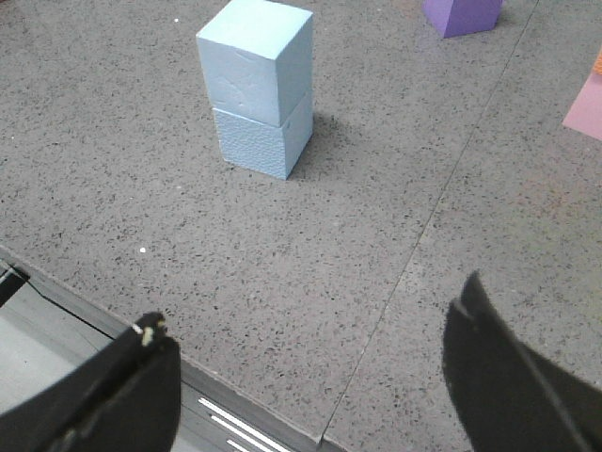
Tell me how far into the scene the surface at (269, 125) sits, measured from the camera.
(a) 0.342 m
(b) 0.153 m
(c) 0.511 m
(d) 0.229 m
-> a
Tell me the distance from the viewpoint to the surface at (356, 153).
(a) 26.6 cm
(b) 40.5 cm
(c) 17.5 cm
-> b
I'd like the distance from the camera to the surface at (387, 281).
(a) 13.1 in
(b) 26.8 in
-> a
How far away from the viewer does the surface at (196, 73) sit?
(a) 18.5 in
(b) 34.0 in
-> a
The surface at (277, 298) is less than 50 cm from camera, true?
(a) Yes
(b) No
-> a
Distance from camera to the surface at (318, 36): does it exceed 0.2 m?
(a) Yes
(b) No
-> a
